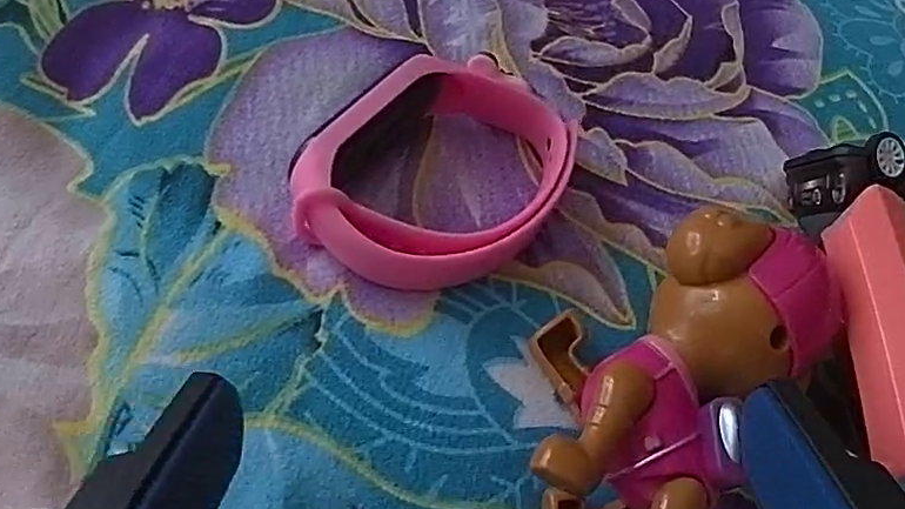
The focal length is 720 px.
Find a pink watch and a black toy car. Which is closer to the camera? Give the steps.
Pink watch: at (379, 247), depth ~ 14.0 cm
Black toy car: at (823, 178), depth ~ 16.5 cm
Compare the depths: 14.0 < 16.5
Closer to the camera: pink watch
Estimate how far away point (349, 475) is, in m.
0.127
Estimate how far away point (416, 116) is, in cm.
17.1
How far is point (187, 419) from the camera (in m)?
0.092
